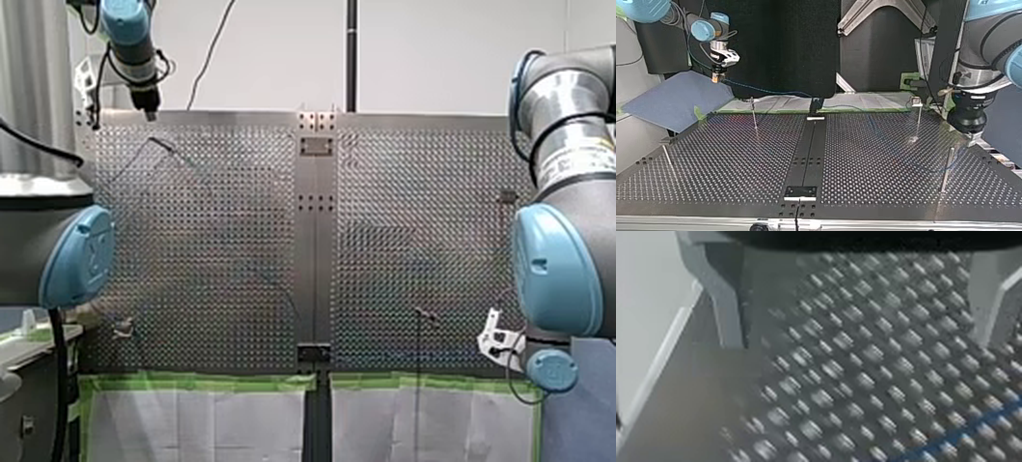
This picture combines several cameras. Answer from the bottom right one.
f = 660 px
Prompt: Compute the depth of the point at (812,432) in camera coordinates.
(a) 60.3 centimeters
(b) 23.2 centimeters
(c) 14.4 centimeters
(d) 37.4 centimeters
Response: (d) 37.4 centimeters

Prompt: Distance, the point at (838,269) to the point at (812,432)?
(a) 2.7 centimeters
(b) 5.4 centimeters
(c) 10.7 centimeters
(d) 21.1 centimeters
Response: (c) 10.7 centimeters

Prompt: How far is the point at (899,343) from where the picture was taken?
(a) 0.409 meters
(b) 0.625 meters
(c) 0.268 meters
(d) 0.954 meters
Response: (a) 0.409 meters

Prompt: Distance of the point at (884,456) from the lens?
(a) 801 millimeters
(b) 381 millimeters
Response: (b) 381 millimeters

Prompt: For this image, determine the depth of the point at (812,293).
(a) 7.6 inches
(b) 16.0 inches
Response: (b) 16.0 inches

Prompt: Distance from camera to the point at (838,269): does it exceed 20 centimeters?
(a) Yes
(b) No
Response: (a) Yes

